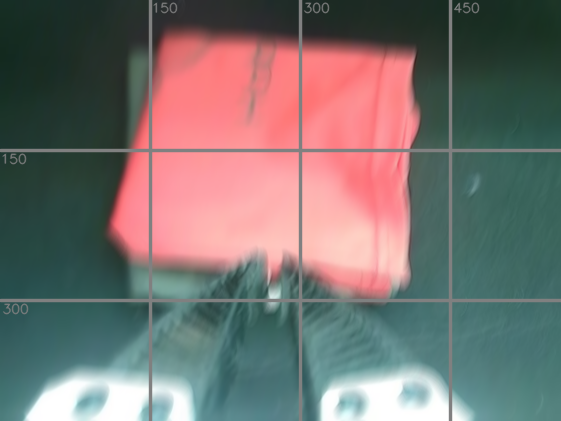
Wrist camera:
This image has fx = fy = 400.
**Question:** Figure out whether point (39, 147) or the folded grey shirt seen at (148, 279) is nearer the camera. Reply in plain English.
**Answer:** For the folded grey shirt seen at (148, 279) versus point (39, 147), closer to the camera is the folded grey shirt seen at (148, 279).

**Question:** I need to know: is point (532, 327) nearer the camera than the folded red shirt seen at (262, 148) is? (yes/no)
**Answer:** No

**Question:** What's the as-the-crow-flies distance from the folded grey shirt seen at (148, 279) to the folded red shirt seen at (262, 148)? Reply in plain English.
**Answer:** A straight line from the folded grey shirt seen at (148, 279) to the folded red shirt seen at (262, 148) would be 9.9 centimetres long.

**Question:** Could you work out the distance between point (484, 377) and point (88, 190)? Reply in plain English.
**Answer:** The real-world distance between point (484, 377) and point (88, 190) is approximately 29.3 centimetres.

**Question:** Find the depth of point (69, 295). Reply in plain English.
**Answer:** The depth of point (69, 295) is 24.8 centimetres.

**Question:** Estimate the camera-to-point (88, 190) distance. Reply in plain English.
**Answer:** Point (88, 190) appears at a camera distance of 25.9 centimetres.

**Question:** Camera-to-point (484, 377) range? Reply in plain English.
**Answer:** The range from the camera to point (484, 377) is 27.2 centimetres.

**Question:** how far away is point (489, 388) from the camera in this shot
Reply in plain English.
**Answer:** From the viewpoint of this photo, point (489, 388) is 27.1 centimetres away.

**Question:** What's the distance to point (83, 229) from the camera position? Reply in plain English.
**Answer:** Point (83, 229) sits 25.5 centimetres from the camera.

